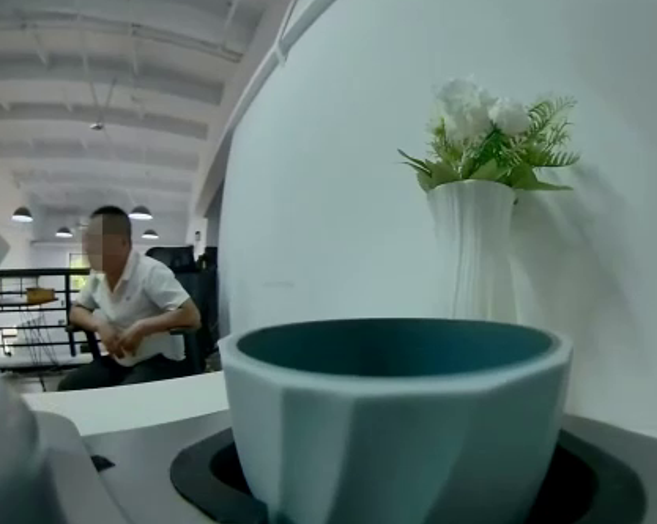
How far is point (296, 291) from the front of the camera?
68.3cm

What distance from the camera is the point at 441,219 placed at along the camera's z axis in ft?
0.535

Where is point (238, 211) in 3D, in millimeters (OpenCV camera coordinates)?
(-517, -286, 1389)

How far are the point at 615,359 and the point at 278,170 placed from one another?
3.315 ft

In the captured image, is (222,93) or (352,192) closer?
(352,192)

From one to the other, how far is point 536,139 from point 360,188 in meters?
0.358

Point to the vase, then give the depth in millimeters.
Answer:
[473,254], 143 millimeters

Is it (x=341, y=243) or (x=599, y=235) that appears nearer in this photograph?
(x=599, y=235)

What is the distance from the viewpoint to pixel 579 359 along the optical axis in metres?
0.145

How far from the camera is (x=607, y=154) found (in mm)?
129

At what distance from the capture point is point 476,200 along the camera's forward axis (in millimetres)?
144

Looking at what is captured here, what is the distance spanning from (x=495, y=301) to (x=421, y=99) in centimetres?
38.3

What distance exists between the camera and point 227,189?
71.44 inches

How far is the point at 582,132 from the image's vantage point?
151mm

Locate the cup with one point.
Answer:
(397, 427)

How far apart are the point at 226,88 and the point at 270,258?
11.075 ft

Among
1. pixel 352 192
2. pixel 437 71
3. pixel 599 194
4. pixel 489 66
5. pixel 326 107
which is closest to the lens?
pixel 599 194

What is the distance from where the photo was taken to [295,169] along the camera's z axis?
75.5 centimetres

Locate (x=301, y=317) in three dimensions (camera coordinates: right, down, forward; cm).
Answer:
(-7.6, 14.8, 65.3)
